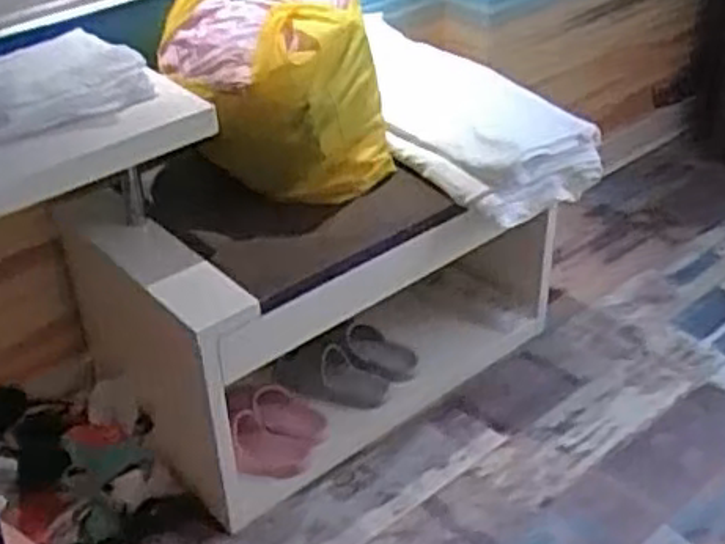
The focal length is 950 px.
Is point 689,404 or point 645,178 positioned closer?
point 689,404

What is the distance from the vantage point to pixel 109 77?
1.32 m

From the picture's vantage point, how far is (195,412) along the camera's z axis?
60.05 inches

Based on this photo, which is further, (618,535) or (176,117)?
(618,535)

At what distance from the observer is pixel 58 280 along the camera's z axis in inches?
58.95

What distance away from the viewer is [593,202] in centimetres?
219.2

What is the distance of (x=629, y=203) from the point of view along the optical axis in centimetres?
221.2

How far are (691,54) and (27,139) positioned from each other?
1.77 m

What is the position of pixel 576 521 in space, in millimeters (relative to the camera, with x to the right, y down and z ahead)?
(358, 418, 1585)

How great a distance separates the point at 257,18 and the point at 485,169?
43.5 centimetres

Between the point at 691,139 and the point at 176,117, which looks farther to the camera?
the point at 691,139

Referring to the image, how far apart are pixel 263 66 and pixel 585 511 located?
0.91 meters

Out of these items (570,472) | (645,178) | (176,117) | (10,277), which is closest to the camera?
(176,117)

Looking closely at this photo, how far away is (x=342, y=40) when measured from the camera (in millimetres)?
1439

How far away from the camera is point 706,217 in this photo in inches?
87.17

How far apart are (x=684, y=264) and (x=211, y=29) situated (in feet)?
4.10

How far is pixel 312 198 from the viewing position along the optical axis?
1.52 m

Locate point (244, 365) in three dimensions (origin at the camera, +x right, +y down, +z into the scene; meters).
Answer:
(-0.171, 0.136, 1.384)

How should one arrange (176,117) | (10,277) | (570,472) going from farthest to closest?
(570,472) > (10,277) > (176,117)

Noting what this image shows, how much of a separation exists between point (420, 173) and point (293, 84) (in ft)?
1.11

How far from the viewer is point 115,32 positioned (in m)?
1.43

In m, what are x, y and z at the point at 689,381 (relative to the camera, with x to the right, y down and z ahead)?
(0.641, 0.214, 1.848)

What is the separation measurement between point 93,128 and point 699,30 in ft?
5.58
